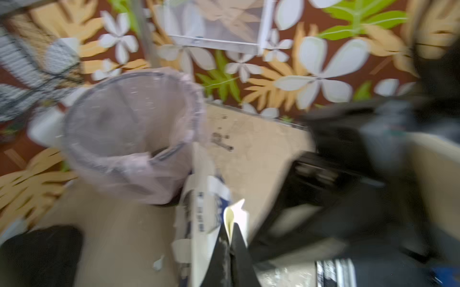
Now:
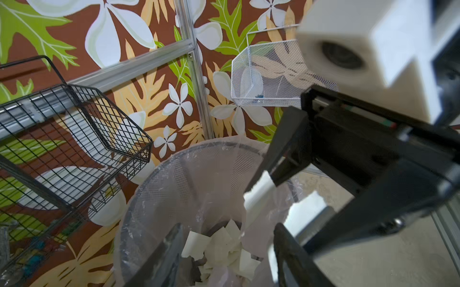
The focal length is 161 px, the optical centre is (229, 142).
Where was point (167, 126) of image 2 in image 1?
[107, 60]
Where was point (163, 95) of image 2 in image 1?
[98, 24]
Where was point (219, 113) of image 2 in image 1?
[166, 54]
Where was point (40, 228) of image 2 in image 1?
out of view
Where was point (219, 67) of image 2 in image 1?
[161, 0]
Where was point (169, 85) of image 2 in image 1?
[104, 12]
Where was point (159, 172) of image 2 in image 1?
[95, 92]
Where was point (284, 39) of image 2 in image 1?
out of view
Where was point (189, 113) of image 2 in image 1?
[133, 49]
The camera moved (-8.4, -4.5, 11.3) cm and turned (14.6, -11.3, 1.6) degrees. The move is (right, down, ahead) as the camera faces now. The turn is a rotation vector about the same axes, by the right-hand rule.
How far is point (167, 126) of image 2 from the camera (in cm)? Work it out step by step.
In image 1: (107, 60)
Lens distortion: small, but non-square pixels can throw off triangulation
Estimated depth ~ 51.4 cm
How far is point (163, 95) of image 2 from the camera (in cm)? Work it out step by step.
In image 1: (98, 24)
Lens distortion: small, but non-square pixels can throw off triangulation
Estimated depth ~ 48.0 cm
